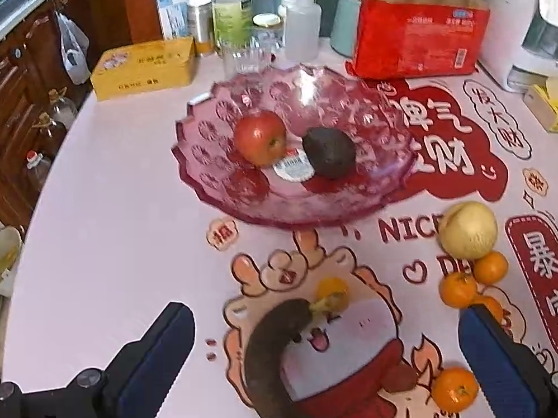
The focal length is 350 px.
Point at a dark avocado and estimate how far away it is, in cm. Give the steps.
Position in the image: (330, 153)
Edges: (329, 127), (329, 180)
Span in the image = 180 - 127 = 53 px
True span: about 6.3 cm
Distance = focal length * true span / span in the image = 350 * 6.3 / 53 = 41.6 cm
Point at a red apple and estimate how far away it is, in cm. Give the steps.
Position in the image: (260, 139)
Edges: (259, 112), (259, 167)
Span in the image = 167 - 112 = 55 px
True span: about 6.6 cm
Distance = focal length * true span / span in the image = 350 * 6.6 / 55 = 42.0 cm
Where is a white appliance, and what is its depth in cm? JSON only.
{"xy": [537, 24], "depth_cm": 47.6}
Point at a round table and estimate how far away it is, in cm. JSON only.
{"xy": [112, 259], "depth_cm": 33.1}
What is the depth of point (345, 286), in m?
0.321
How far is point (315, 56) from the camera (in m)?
0.598
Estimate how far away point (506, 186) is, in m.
0.456
